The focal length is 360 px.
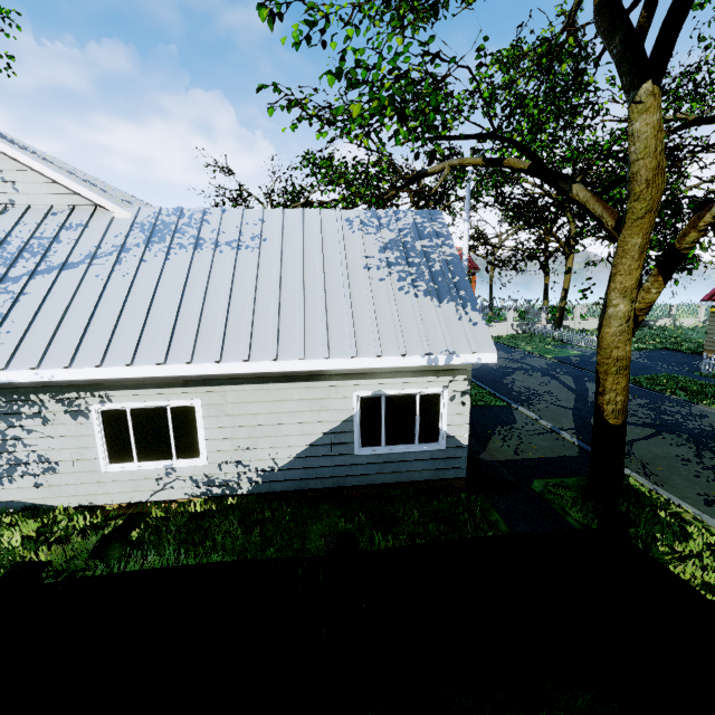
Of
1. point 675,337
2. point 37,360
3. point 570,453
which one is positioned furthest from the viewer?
point 675,337

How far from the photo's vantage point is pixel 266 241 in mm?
8477

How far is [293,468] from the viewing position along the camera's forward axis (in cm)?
751

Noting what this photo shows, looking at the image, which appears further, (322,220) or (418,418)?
(322,220)

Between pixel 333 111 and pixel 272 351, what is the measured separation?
16.8 ft

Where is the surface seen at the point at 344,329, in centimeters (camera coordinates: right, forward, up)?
(-25, 709, 57)

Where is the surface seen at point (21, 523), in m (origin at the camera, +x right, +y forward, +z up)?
(-6.16, 6.56, -3.04)

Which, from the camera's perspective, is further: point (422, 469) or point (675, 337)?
point (675, 337)

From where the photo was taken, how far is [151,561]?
18.7 ft

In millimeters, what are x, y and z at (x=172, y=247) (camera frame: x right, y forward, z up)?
(-4206, 8133, 2503)

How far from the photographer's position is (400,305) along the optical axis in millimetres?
7574

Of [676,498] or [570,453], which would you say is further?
[570,453]

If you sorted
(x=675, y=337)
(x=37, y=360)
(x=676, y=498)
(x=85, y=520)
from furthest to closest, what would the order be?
(x=675, y=337) > (x=676, y=498) > (x=85, y=520) > (x=37, y=360)

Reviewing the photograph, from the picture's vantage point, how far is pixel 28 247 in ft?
25.6

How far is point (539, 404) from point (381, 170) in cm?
1107

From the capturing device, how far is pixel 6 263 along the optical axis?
7.42 metres

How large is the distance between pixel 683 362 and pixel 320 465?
23075 millimetres

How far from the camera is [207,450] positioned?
7203 millimetres

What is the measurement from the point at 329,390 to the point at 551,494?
18.0 feet

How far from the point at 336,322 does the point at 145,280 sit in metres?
4.12

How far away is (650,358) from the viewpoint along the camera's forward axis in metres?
21.6

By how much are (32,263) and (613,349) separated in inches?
463

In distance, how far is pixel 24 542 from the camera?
646cm
